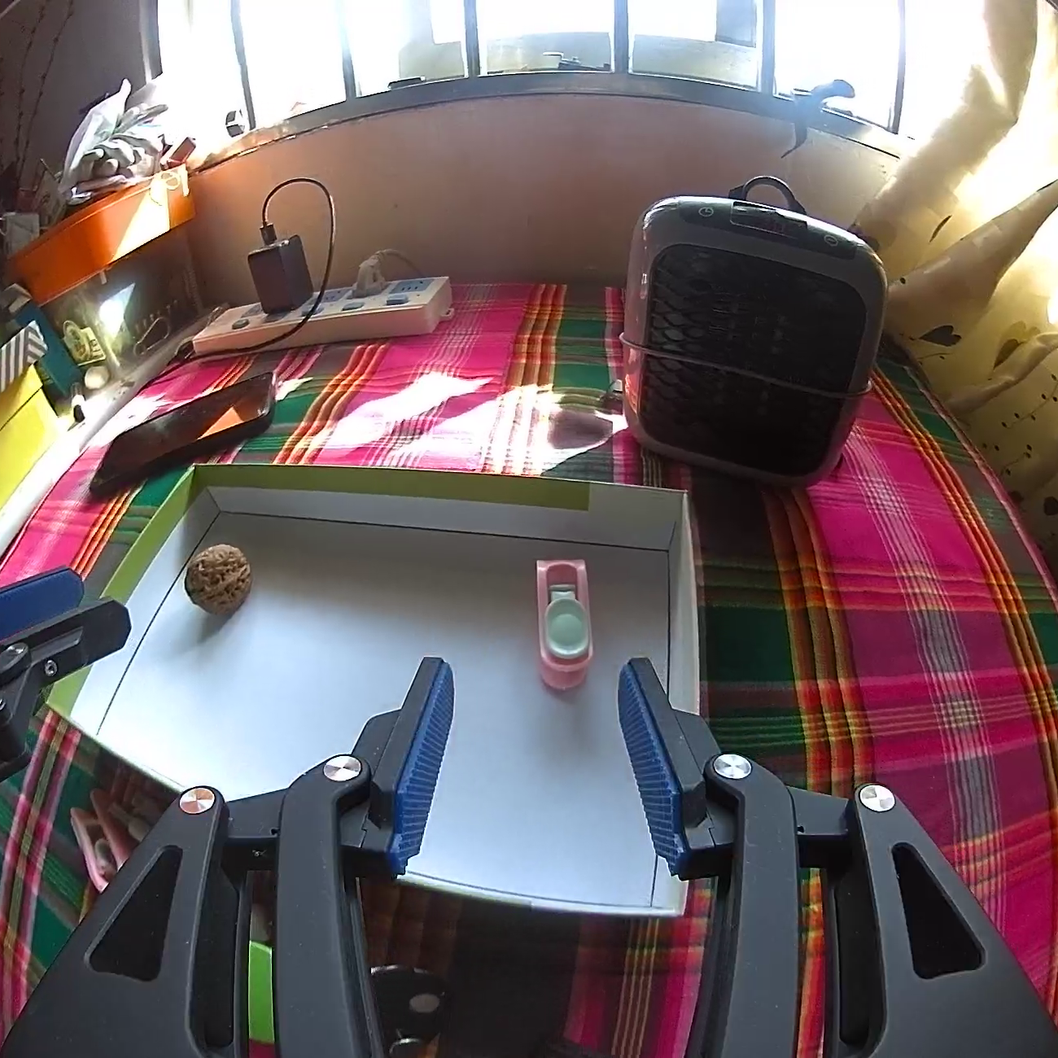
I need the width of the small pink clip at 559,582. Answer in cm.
I'd put it at 1.7 cm.
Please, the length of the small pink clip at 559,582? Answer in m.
Estimated 0.046 m.
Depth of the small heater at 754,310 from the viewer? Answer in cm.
17.3 cm.
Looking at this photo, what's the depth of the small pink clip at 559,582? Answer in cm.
Close to 18.0 cm.
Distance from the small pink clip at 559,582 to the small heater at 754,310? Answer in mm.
Estimated: 135 mm.
